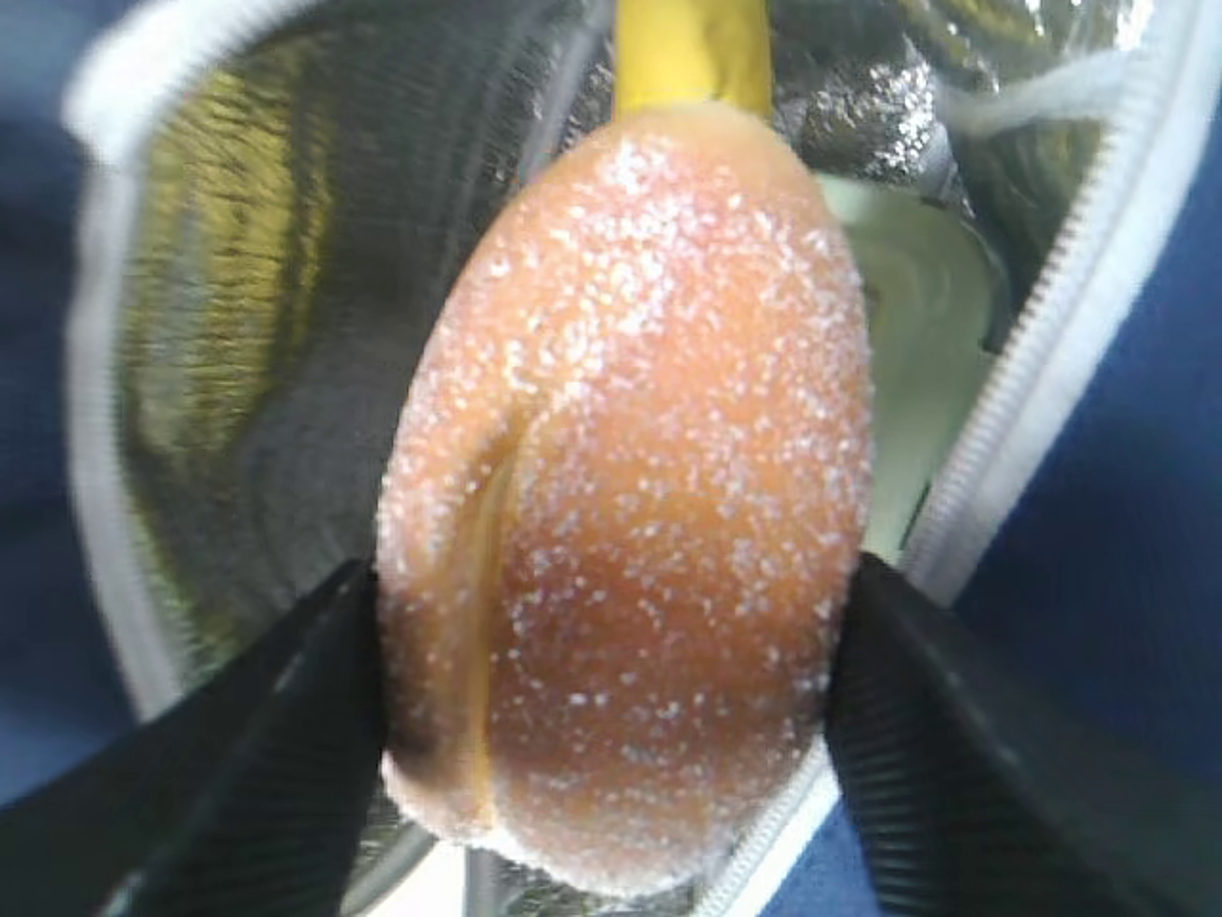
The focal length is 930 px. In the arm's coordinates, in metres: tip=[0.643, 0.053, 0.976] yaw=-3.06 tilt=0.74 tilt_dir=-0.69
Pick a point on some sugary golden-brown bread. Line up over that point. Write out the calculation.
Sugary golden-brown bread: at (632, 497)
Spot straight below the gripper: (606, 620)
Offset right in the picture ≈ 0.016 m
Offset up in the picture ≈ 0.016 m
Picture right, in the arm's axes = (cos(yaw), sin(yaw)) = (cos(-3.06), sin(-3.06)) = (-0.997, -0.082)
Picture up, in the arm's axes = (-sin(yaw), cos(yaw)) = (0.082, -0.997)
Move = offset right · picture right + offset up · picture up = 0.016 · (-0.997, -0.082) + 0.016 · (0.082, -0.997) = (-0.015, -0.017) m
New position = tip + move = (0.643, 0.053) + (-0.015, -0.017) = (0.628, 0.036) m
Distance to move = √((-0.015)² + (-0.017)²) = 0.023 m
Lined up before the move (within 0.02 m)? 0.023 ≥ 0.02, so no
